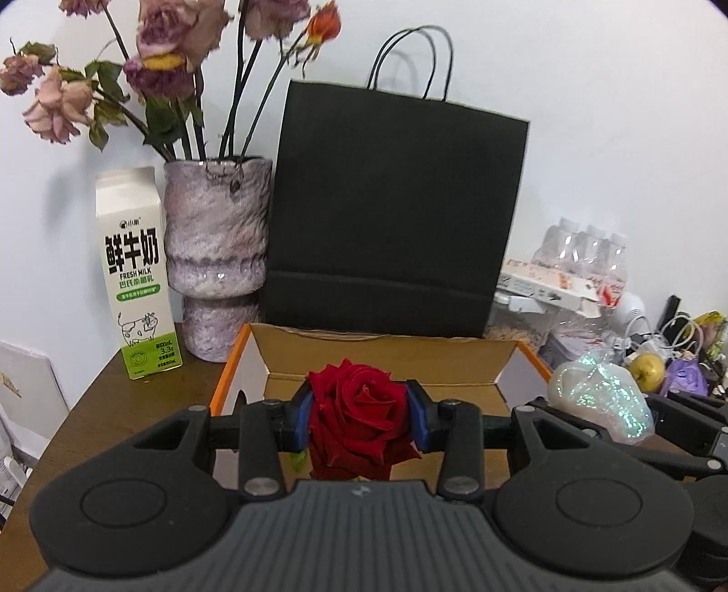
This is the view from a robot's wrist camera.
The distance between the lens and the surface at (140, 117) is 277mm.
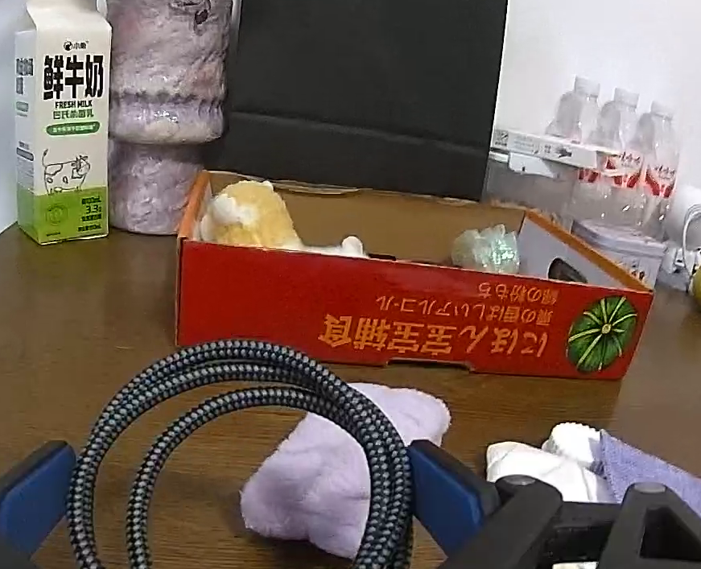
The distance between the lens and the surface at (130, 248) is 522mm.
